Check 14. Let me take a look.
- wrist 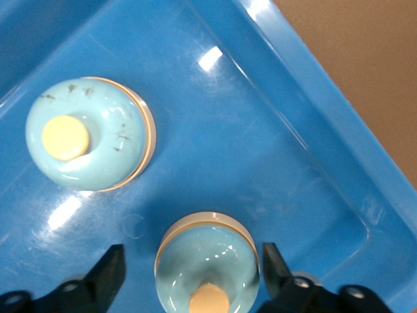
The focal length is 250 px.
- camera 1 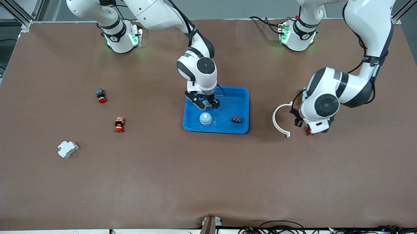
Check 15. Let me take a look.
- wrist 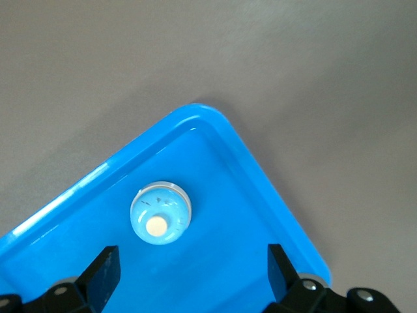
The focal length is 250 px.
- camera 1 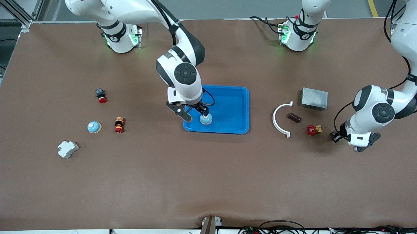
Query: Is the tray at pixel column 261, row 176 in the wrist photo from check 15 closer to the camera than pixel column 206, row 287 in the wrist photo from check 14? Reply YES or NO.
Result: NO
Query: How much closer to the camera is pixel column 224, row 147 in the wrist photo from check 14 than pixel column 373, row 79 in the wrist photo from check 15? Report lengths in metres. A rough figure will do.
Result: 0.11 meters
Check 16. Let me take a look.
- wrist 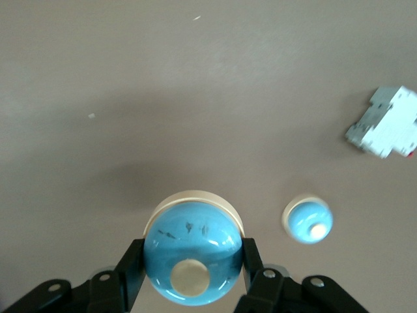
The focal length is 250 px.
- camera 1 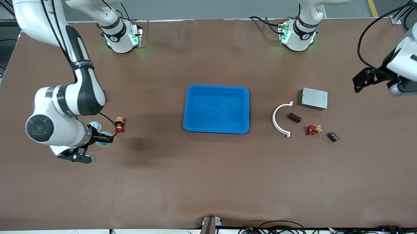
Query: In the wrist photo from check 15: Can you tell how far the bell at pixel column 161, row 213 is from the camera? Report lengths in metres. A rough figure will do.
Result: 0.24 meters
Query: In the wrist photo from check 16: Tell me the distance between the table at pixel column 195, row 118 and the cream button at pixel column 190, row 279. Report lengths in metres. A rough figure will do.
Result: 0.22 meters
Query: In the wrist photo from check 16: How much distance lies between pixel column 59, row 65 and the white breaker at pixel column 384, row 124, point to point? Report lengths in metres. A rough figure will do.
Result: 0.39 meters
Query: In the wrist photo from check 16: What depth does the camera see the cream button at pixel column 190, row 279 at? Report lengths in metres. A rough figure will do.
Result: 0.12 meters
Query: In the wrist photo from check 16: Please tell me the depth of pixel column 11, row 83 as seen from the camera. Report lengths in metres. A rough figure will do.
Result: 0.29 meters
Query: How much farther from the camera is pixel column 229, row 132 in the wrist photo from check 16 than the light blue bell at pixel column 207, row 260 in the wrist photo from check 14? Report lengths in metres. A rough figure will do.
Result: 0.19 meters
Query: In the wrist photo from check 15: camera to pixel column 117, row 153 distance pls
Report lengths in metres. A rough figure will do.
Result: 0.23 meters
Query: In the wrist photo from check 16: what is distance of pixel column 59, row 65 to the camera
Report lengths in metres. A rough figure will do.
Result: 0.28 meters
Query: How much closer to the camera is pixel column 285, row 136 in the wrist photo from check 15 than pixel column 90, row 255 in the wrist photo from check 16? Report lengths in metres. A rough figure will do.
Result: 0.08 meters
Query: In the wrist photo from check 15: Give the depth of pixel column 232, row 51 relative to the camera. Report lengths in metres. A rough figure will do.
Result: 0.26 meters
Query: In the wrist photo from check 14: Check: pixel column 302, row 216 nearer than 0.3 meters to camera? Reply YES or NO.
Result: YES
